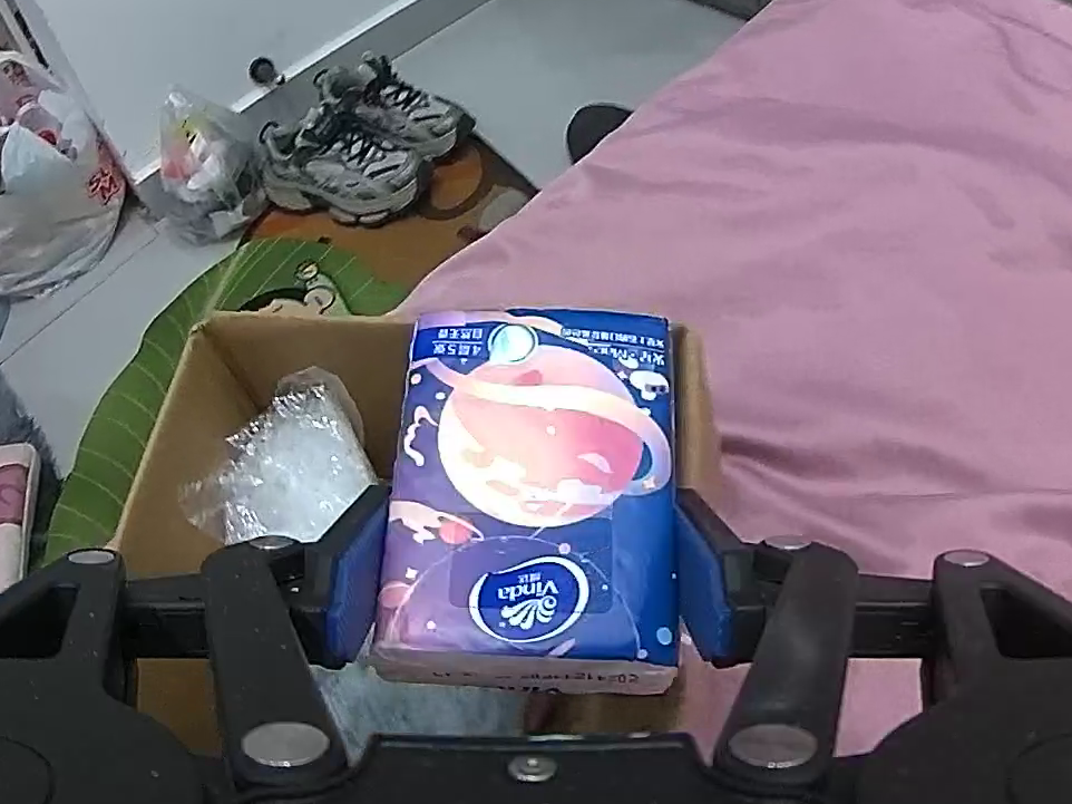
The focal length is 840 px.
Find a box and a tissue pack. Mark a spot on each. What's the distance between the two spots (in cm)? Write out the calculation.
Box: at (239, 352), depth ≈ 26.2 cm
Tissue pack: at (529, 539), depth ≈ 12.7 cm
Offset across the image ≈ 9.8 cm
Depth offset = 26.2 − 12.7 = 13.5 cm
Distance = √(offset across the image² + depth offset²) = √(9.8² + 13.5²) = 16.7 cm
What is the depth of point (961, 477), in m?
0.269
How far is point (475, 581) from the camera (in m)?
0.123
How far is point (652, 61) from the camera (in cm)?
129.2
